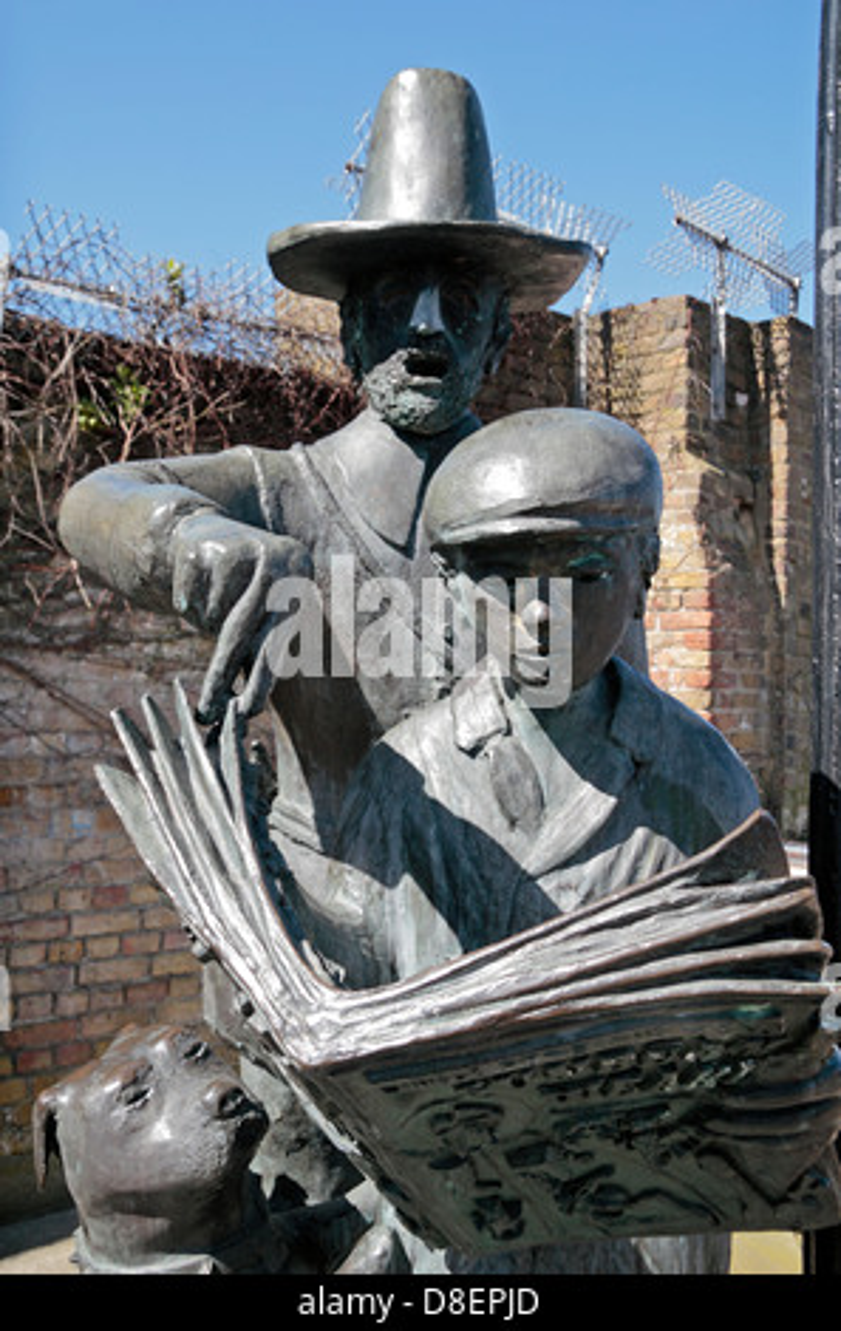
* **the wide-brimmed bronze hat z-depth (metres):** 1.92
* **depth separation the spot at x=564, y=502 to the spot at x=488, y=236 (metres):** 0.38
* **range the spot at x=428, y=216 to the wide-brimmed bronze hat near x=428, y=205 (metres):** 0.02
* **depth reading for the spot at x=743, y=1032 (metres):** 1.39
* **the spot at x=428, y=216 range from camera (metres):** 1.91
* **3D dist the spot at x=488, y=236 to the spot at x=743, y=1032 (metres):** 0.92
